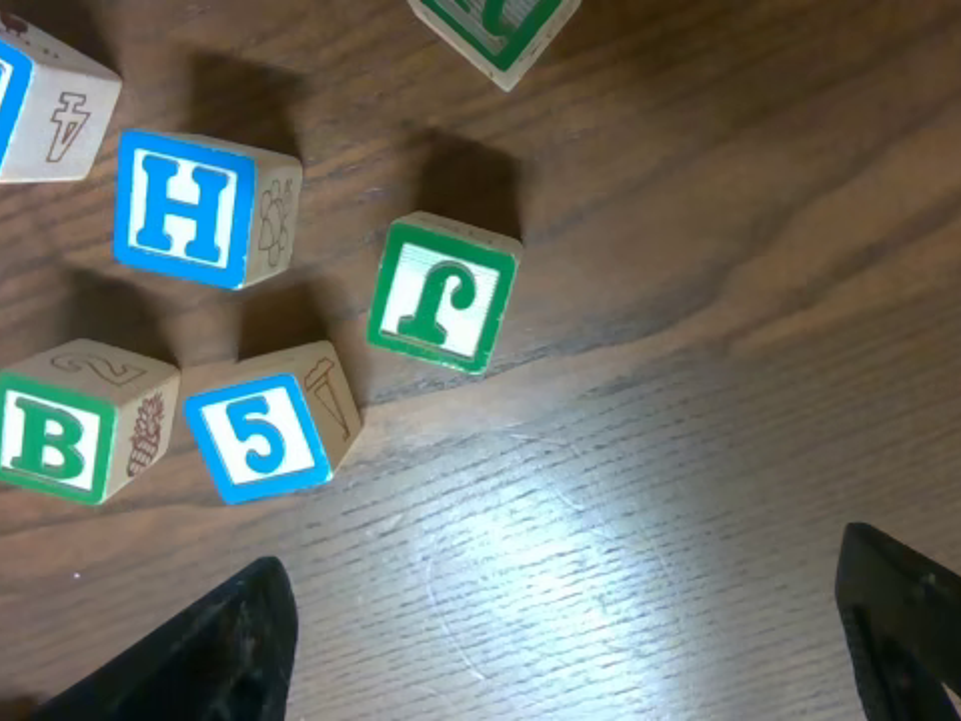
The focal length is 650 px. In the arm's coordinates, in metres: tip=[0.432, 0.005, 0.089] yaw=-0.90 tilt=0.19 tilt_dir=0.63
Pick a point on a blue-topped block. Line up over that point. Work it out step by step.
Blue-topped block: pixel (211, 191)
Where the gripper would land: (543, 398)
Error right in the picture ≈ -0.074 m
Error up in the picture ≈ 0.058 m
Picture right, in the arm's axes = (cos(yaw), sin(yaw)) = (cos(-0.90), sin(-0.90)) = (0.622, -0.783)
Picture up, in the arm's axes = (-sin(yaw), cos(yaw)) = (0.783, 0.622)
Move = error right × picture right + error up × picture up = -0.074 × (0.622, -0.783) + 0.058 × (0.783, 0.622) = (-0.001, 0.094) m
Goal = tip + move = (0.432, 0.005) + (-0.001, 0.094) = (0.431, 0.099) m
Distance to move = √((-0.001)² + 0.094²) = 0.094 m
Lined up before the move (within 0.02 m)? 0.094 ≥ 0.02, so no
